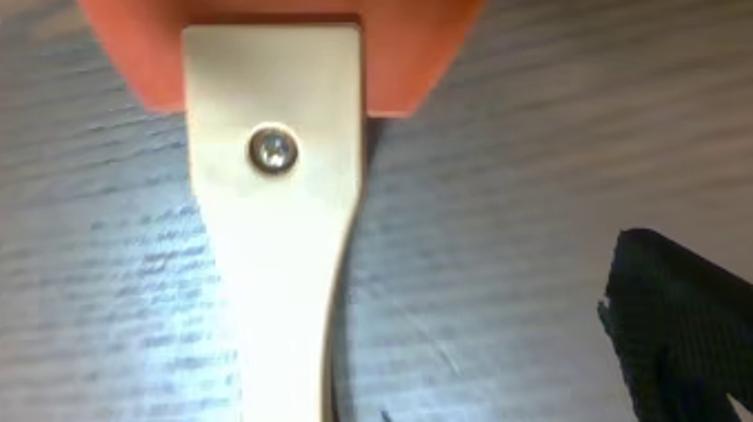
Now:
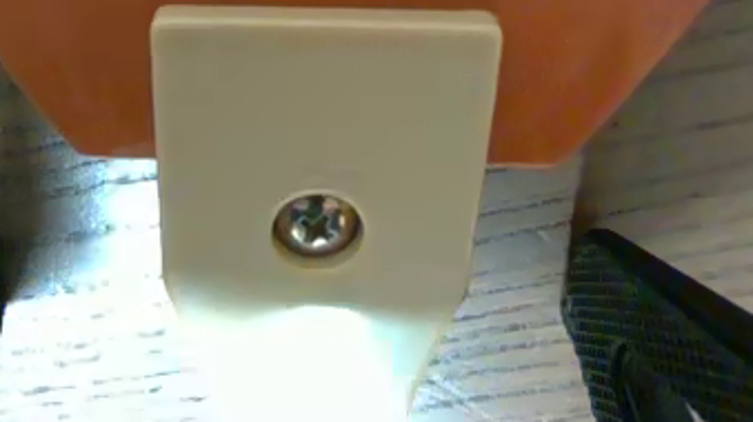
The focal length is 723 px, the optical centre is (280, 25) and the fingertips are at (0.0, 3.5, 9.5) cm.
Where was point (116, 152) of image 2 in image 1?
[167, 105]
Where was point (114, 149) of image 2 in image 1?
[166, 104]
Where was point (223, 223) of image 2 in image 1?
[222, 146]
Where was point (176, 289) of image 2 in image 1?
[199, 191]
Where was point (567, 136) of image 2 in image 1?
[410, 97]
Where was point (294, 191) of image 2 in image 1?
[259, 124]
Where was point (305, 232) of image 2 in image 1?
[267, 153]
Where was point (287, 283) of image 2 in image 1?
[259, 188]
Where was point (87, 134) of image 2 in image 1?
[153, 95]
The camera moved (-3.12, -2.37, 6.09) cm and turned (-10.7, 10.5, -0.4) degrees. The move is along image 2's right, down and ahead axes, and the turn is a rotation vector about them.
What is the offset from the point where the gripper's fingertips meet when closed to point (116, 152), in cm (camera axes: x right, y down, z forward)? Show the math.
In image 1: (167, 105)
Lens distortion: small
Without the rotation = (167, 105) rotated by (10.7, -10.5, 0.4) degrees = (26, -32)
Shift in y = -32 - 152 = -184 px
Pixels from centre = -32 - 25 = -57 px
Depth = (focal length · move down - pixels from centre · move ahead) / shift = (723 · (-2.37) - (-57) · 6.09) / (-184) = (-1713.51 - (-347.13)) / (-184) = -1366.38 / (-184) = 7.4 cm
Right of the camera = (x - centre x) · depth / focal length = (116 - 280) · 7.4 / 723 = -1.7 cm
Down from the camera = (y - centre y) · depth / focal length = (152 - 25) · 7.4 / 723 = 1.3 cm
From the fingertips = (right, down, depth) - fingertips = (-1.7, 1.3, 7.4) - (0.0, 3.5, 9.5) = (-1.7, -2.2, -2.1) cm
Between the fingers? no
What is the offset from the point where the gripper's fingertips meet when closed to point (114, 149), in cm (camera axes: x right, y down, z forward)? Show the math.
In image 1: (166, 104)
Lens distortion: small
Without the rotation = (166, 104) rotated by (10.7, -10.5, 0.4) degrees = (25, -33)
Shift in y = -33 - 149 = -182 px
Pixels from centre = -33 - 25 = -58 px
Depth = (focal length · move down - pixels from centre · move ahead) / shift = (723 · (-2.37) - (-58) · 6.09) / (-182) = (-1713.51 - (-353.22)) / (-182) = -1360.29 / (-182) = 7.5 cm
Right of the camera = (x - centre x) · depth / focal length = (114 - 280) · 7.5 / 723 = -1.7 cm
Down from the camera = (y - centre y) · depth / focal length = (149 - 25) · 7.5 / 723 = 1.3 cm
From the fingertips = (right, down, depth) - fingertips = (-1.7, 1.3, 7.5) - (0.0, 3.5, 9.5) = (-1.7, -2.2, -2.0) cm
Between the fingers? no
